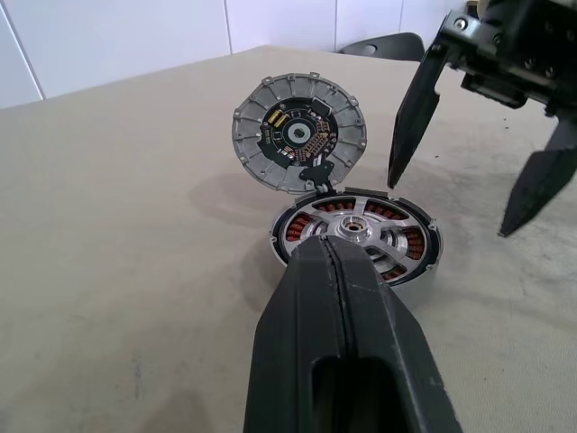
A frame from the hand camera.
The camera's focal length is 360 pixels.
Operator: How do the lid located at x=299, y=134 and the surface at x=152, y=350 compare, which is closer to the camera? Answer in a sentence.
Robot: Comparing the lid located at x=299, y=134 and the surface at x=152, y=350, the smaller distance from the camera belongs to the surface at x=152, y=350.
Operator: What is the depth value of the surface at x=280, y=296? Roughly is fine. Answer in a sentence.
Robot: The z-distance from the camera to the surface at x=280, y=296 is 7 centimeters.
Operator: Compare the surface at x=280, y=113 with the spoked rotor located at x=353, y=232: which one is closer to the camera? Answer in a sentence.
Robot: Of the surface at x=280, y=113 and the spoked rotor located at x=353, y=232, the one in front from the camera's view is the spoked rotor located at x=353, y=232.
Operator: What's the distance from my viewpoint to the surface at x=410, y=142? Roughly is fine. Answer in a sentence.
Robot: Measured from the camera, the surface at x=410, y=142 is 20 centimeters away.
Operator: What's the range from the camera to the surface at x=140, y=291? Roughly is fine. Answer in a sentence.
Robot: The distance between the camera and the surface at x=140, y=291 comes out to 20 centimeters.
